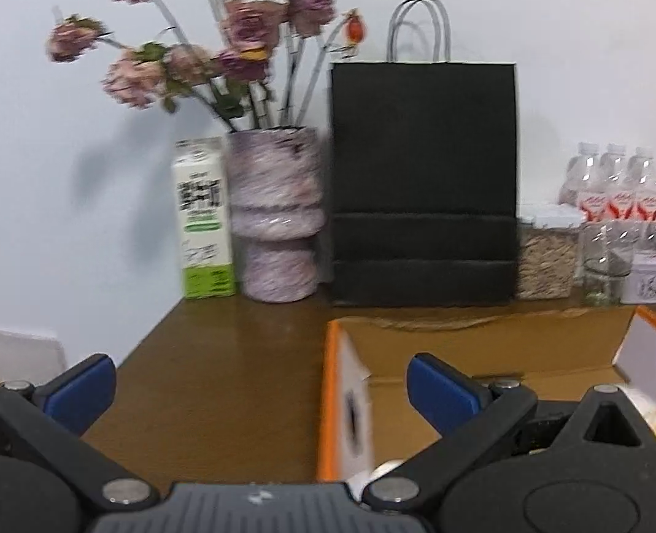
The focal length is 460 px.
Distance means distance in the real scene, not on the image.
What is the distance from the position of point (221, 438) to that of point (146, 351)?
195mm

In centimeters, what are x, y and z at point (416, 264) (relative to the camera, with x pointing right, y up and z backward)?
(12.1, 0.2, -61.9)

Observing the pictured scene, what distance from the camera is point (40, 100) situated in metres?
0.694

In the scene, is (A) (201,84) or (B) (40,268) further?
(B) (40,268)

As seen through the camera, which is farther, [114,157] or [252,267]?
[114,157]

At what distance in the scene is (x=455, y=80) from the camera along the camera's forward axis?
552mm

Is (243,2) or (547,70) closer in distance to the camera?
(243,2)

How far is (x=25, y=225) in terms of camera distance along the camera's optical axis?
77.3 centimetres

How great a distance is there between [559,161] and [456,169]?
0.235m

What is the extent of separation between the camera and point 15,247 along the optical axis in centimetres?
79.1

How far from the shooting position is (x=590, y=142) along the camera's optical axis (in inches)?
25.83

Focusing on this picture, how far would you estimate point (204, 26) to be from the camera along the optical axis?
0.643 meters

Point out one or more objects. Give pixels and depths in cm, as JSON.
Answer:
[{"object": "bare table", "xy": [216, 385], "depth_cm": 44.3}]

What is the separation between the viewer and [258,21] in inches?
17.59

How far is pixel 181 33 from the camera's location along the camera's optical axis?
25.48 inches

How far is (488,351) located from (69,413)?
0.397 meters

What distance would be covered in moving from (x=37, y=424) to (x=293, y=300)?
58.8cm

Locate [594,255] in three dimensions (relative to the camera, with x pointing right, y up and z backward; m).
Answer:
(0.399, 0.011, -0.600)
